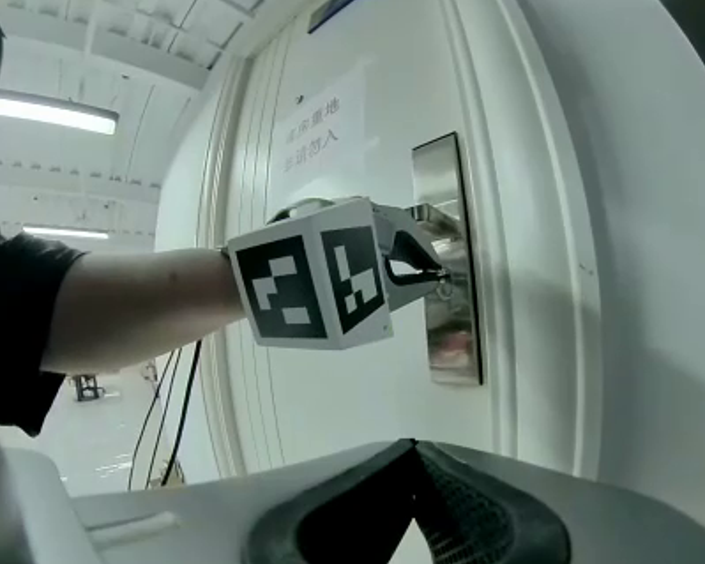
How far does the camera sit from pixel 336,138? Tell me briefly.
Close to 51.6 cm.

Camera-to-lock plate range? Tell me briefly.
30.3 cm or so.

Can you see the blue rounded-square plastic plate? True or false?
False

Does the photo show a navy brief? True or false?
False

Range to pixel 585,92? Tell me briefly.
Maybe 18.3 cm.

